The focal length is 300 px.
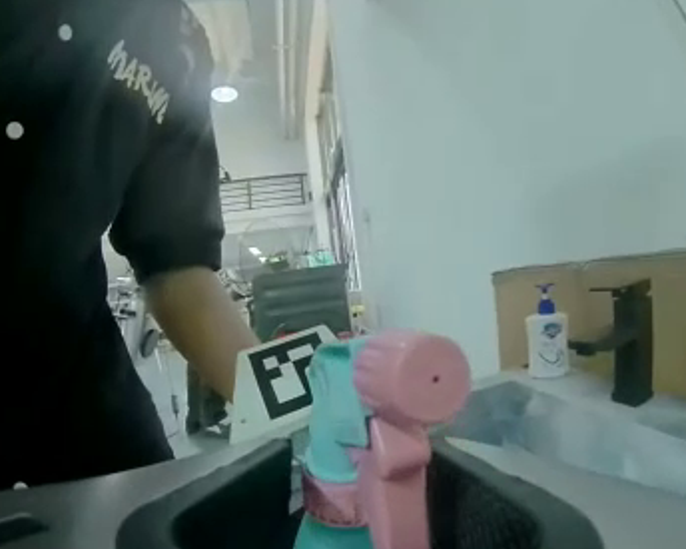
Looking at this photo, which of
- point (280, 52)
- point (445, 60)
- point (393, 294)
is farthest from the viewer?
point (280, 52)

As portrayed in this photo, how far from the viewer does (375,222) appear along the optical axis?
6.159 ft

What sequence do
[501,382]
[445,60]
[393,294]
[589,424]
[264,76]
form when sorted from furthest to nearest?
[264,76] → [393,294] → [445,60] → [501,382] → [589,424]

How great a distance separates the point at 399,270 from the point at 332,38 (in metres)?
2.32

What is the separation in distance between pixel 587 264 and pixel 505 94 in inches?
18.52

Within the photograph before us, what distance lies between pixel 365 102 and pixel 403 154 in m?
0.73

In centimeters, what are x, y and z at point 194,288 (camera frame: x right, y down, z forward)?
(-18.7, 1.6, 36.0)

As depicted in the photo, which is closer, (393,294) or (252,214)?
(393,294)

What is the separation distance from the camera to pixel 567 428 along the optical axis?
0.35 m

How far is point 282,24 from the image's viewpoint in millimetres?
3425

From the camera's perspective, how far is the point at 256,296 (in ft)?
5.00

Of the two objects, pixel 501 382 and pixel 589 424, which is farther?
pixel 501 382

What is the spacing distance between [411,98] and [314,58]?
11.493 feet

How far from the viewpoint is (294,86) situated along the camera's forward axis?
4.45 meters

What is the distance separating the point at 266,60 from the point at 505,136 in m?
5.19

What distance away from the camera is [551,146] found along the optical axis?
0.53m

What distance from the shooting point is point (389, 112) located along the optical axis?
141.1 centimetres

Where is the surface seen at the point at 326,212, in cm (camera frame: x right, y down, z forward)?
(-26.0, -93.6, 450.7)

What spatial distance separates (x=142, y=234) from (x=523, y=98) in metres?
0.80

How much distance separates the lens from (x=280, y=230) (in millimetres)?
4641

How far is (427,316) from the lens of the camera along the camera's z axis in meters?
1.28

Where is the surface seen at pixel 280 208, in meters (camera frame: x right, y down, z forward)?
(-0.995, -1.042, 4.681)

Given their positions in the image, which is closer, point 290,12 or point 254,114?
point 290,12
